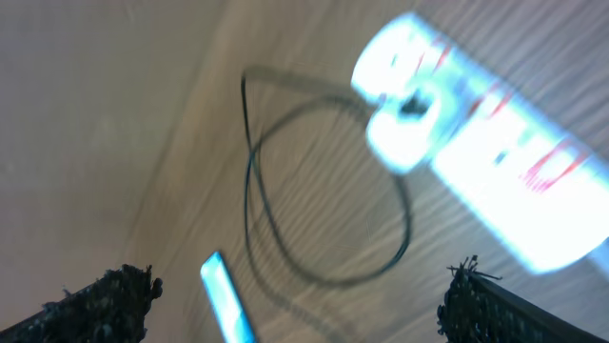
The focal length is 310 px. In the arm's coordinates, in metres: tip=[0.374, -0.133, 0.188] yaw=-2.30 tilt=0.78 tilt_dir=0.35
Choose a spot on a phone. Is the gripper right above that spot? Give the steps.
Phone: pixel (235, 328)
Going straight down, the gripper lands at: (467, 198)
Error right in the picture: about -0.307 m
Error up in the picture: about -0.238 m
Picture right, in the arm's axes = (cos(yaw), sin(yaw)) = (cos(-2.30), sin(-2.30)) = (-0.666, -0.746)
Picture up, in the arm's axes = (-sin(yaw), cos(yaw)) = (0.746, -0.666)
Move = error right * picture right + error up * picture up = -0.307 * (-0.666, -0.746) + (-0.238) * (0.746, -0.666) = (0.027, 0.388) m
Target = tip + move = (0.374, -0.133) + (0.027, 0.388) = (0.401, 0.255) m
Length of the move = sqrt(0.027^2 + 0.388^2) = 0.389 m
Lined up (within 0.02 m)? 0.389 >= 0.02, so no
